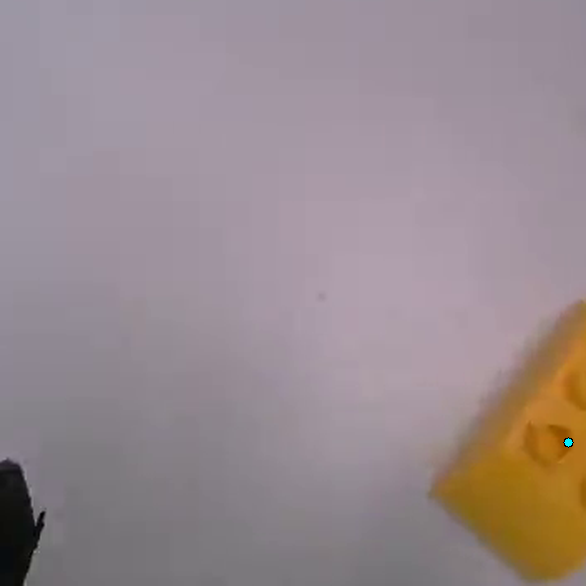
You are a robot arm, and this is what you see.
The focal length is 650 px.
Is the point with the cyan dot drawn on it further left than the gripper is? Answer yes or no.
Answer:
no
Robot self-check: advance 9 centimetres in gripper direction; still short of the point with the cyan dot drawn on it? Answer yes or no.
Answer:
no
